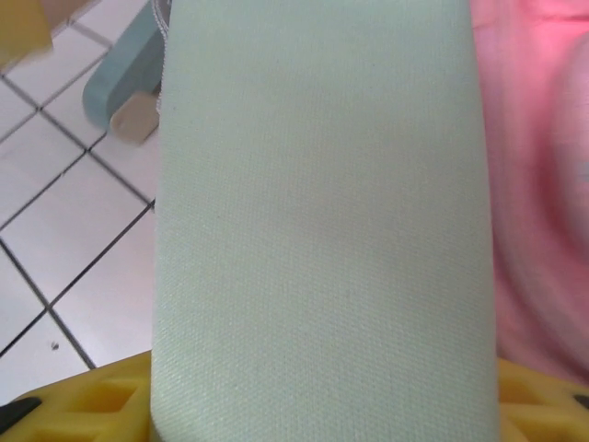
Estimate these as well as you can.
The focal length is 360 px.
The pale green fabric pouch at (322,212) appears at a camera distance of 2.4 inches.
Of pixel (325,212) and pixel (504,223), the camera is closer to pixel (325,212).
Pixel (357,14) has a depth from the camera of 2.7 inches.
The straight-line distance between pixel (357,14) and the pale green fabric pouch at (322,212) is 1.5 inches.
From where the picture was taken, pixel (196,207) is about 2.5 inches away.
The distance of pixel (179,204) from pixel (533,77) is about 7.2 inches.
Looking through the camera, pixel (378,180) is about 2.4 inches away.
